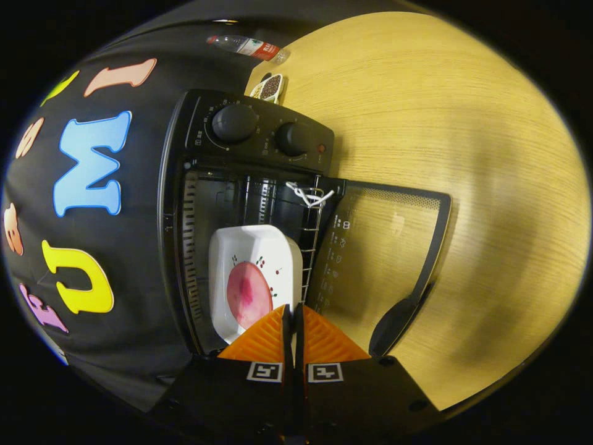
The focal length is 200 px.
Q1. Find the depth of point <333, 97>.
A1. Around 23.1 cm.

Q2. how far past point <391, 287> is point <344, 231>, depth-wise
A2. Depth difference is 4.3 cm.

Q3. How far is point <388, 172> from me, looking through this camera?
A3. About 19.0 cm from the camera.

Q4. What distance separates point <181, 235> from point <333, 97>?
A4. Estimated: 27.1 cm.

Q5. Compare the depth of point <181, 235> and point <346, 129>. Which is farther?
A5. Point <346, 129> is further.

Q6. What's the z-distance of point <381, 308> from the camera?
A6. That's 19.6 cm.

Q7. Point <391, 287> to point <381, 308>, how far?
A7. My estimate is 3.3 cm.

